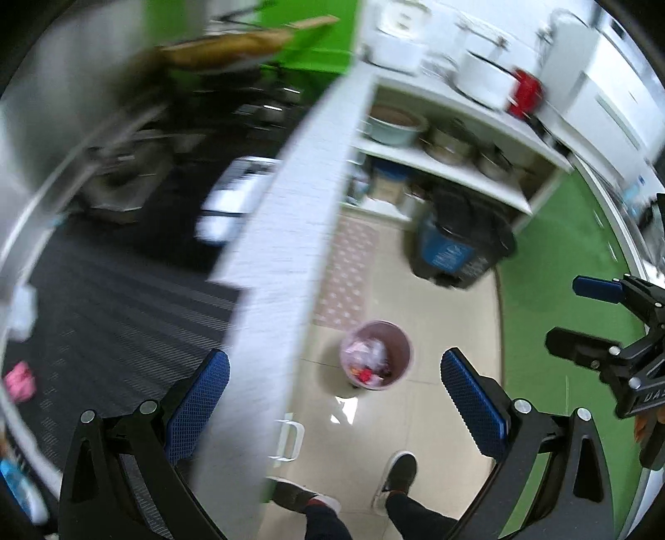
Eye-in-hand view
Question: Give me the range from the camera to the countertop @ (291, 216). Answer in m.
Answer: about 0.275 meters

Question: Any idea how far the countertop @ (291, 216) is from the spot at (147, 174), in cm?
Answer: about 24.3 centimeters

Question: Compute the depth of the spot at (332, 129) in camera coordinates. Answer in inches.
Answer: about 15.1 inches

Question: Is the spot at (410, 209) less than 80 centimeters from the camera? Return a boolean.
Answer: false

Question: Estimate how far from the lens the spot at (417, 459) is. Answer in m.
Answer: about 0.791 meters

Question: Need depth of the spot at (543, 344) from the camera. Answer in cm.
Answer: about 75.7 centimeters

